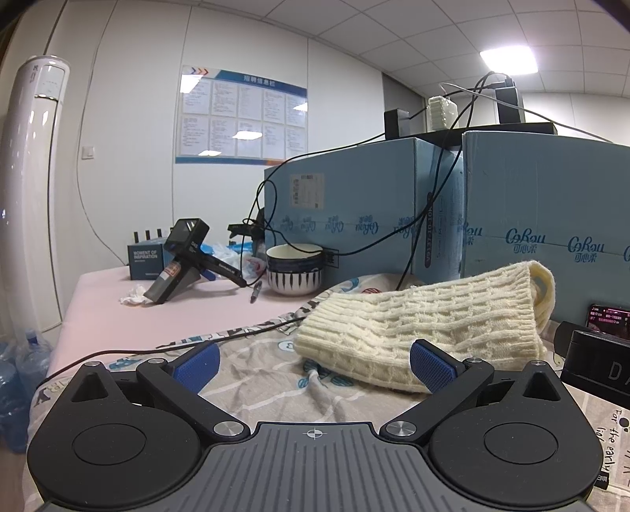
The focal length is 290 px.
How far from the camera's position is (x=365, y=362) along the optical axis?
0.798ft

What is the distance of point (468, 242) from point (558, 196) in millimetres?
137

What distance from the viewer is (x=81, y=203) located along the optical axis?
134.7 cm

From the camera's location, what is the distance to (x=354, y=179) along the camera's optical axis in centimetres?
48.9

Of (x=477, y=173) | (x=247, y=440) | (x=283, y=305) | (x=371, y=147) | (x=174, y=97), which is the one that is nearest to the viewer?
(x=247, y=440)

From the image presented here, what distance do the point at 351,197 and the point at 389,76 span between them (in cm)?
346.7

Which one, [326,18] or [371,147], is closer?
[371,147]

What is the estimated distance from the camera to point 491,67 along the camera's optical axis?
2.229m

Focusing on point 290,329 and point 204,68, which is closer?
point 290,329

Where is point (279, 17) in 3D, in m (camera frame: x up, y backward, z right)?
(2.177, -1.828, -0.323)

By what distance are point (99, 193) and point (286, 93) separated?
1.689 meters

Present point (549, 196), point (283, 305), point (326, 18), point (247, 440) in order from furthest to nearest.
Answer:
point (326, 18) > point (283, 305) > point (549, 196) > point (247, 440)

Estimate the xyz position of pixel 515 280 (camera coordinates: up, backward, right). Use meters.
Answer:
(-0.010, -0.228, 0.184)

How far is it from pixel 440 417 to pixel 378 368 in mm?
183

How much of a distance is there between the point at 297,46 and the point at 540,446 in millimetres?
2971

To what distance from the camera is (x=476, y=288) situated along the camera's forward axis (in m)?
0.253

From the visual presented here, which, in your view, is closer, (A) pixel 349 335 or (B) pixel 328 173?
(A) pixel 349 335

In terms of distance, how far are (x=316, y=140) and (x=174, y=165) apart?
1.289 metres

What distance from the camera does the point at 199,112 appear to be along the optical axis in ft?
5.767

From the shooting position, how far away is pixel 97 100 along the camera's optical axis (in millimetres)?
1262

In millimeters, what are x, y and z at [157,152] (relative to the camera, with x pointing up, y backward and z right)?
(776, -1627, -1054)

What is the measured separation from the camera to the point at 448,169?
41.9 centimetres

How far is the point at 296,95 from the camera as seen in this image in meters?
2.250
